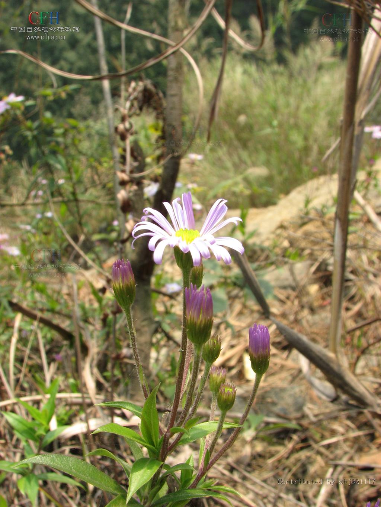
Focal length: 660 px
In real life, the small green bud located at [212, 349] is about 1.1 cm long.
In real life, the unopened bud located at [198, 314] is about 2.1 cm long.
In real life, the purple aster flower located at [188, 231] is about 3.9 cm long.
